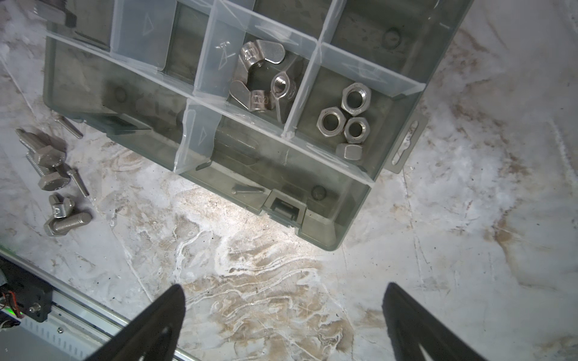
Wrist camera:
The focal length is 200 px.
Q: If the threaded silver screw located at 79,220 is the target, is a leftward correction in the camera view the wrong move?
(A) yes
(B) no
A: B
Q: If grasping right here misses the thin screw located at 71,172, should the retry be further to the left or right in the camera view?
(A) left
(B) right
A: A
